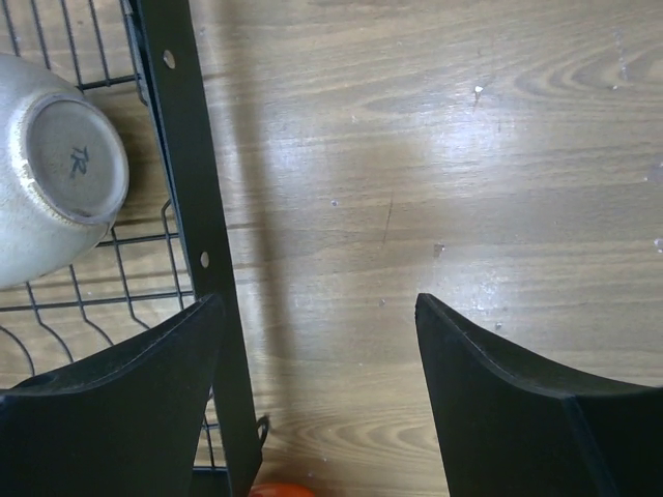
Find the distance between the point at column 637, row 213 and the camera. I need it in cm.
roughly 21.8 centimeters
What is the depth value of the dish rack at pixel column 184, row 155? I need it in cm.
roughly 18.8 centimeters
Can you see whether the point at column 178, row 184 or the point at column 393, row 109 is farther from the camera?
the point at column 393, row 109
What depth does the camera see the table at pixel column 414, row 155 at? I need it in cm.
roughly 23.0 centimeters
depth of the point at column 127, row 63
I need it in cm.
roughly 24.4 centimeters
